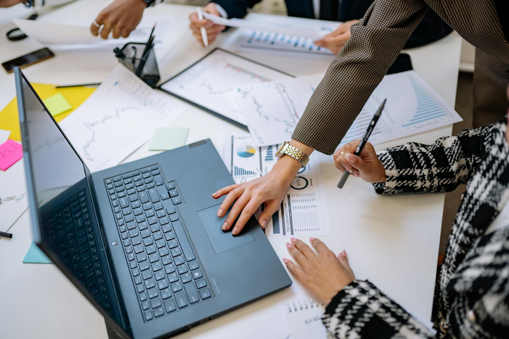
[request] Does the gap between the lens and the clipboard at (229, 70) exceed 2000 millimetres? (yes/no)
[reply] no
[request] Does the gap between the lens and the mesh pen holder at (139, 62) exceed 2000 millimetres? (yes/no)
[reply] no
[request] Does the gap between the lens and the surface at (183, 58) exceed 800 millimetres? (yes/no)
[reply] yes
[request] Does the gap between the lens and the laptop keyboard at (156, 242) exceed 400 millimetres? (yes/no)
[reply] yes
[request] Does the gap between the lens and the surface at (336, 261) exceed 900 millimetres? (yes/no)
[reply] no
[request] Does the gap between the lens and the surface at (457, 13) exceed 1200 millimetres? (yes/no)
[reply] no
